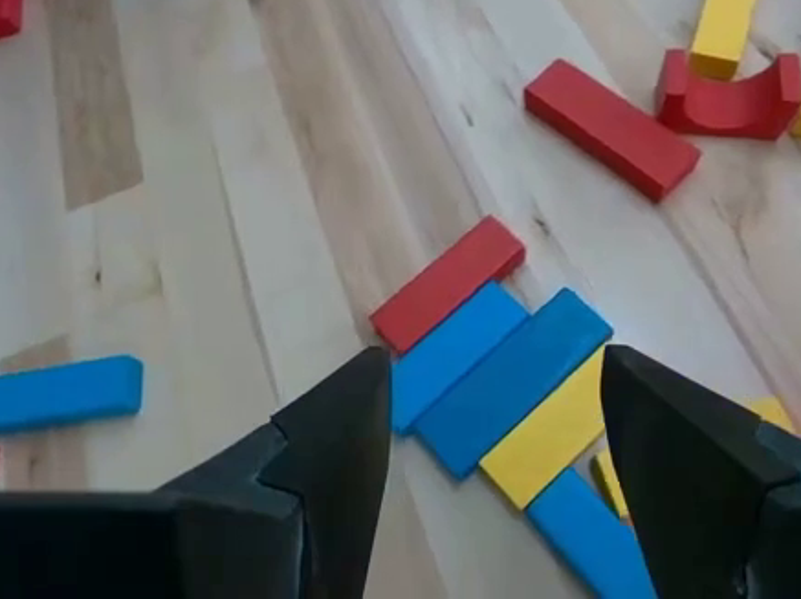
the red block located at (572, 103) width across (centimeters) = 3.1
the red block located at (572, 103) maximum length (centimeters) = 9.1
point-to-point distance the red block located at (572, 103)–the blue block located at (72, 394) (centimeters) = 27.7
